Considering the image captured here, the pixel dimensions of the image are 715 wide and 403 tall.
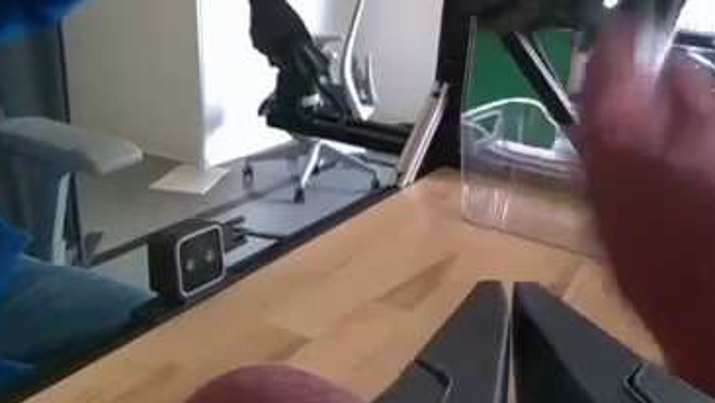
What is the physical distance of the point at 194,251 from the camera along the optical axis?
457 millimetres

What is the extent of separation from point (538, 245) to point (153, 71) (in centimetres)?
290.1

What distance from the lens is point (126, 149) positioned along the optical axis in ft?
2.432

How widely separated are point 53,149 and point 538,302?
76.2cm

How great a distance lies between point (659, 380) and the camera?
0.214 ft

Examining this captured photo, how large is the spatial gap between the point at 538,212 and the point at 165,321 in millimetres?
345

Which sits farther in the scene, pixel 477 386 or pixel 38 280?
pixel 38 280

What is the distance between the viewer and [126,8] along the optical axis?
3.121 metres

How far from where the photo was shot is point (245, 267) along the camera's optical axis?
0.517m

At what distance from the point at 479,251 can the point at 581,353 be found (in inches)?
20.07

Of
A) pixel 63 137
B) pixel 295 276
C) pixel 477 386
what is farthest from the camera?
pixel 63 137

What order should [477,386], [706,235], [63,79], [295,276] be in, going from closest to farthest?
[477,386] < [706,235] < [295,276] < [63,79]

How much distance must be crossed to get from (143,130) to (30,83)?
1.310m

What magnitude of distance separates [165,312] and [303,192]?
271.3cm

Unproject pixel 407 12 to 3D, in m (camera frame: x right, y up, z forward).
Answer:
(0.264, 0.966, 3.247)

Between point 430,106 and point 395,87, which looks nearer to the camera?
point 430,106

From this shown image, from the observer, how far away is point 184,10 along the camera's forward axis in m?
2.951

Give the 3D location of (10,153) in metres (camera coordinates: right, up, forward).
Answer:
(-0.415, 0.058, 0.841)

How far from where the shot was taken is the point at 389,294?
0.494 meters

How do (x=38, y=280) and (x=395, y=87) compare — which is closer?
(x=38, y=280)

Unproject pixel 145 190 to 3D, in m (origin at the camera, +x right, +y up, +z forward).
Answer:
(-0.952, 0.050, 3.094)

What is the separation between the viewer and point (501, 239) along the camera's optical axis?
600mm

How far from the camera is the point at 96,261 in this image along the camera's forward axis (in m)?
2.428
